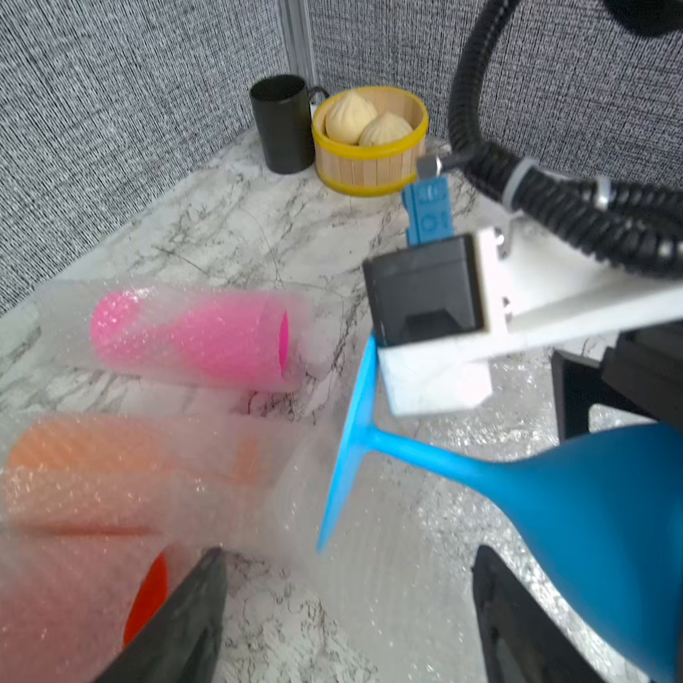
**State the lateral offset of the bubble wrap near (215, 337) with respect to the gripper tips. Reply in plain English.**
Seen from the wrist camera, the bubble wrap near (215, 337) is offset from the fingertips by 10.5 cm left.

**Please estimate how far the bubble wrap near (215, 337) lies ahead of the gripper tips along its pointing axis. Reply in plain English.**
To be level with the bubble wrap near (215, 337), the gripper must still advance 23.2 cm.

